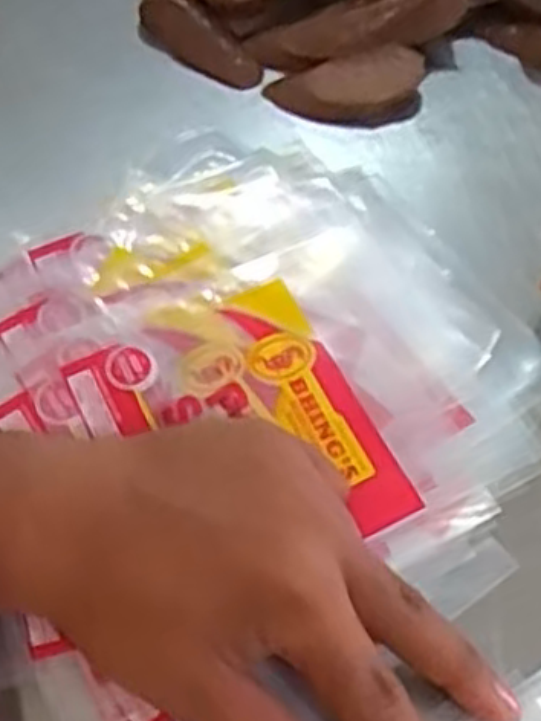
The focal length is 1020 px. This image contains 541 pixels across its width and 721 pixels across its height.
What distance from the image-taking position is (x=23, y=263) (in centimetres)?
48.2

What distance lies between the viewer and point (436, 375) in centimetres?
46.2

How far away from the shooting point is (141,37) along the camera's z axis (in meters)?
0.608

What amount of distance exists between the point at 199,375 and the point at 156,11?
0.881ft

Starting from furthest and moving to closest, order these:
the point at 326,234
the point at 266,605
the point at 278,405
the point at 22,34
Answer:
the point at 22,34 > the point at 326,234 > the point at 278,405 > the point at 266,605

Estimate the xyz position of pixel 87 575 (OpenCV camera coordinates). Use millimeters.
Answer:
(-63, 74, 358)

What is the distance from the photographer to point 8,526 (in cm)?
36.0

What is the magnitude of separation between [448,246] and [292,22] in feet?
0.582

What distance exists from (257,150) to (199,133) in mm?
37

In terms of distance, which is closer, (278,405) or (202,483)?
(202,483)

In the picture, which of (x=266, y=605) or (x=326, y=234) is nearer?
(x=266, y=605)

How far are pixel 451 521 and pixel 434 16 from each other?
31.7 centimetres

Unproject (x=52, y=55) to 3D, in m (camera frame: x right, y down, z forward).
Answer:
(-0.129, -0.181, 0.597)

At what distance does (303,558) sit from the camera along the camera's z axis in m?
0.343

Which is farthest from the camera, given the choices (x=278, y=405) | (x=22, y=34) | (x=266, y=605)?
(x=22, y=34)

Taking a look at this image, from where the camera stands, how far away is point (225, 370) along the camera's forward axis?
453mm

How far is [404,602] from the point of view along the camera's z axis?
373 mm

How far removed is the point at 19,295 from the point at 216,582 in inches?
7.59

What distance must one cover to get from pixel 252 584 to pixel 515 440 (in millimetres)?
157

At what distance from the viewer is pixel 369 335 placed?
472 mm

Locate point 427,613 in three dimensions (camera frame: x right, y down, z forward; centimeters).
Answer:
(5.7, 9.2, 37.6)

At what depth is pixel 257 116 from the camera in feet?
1.854
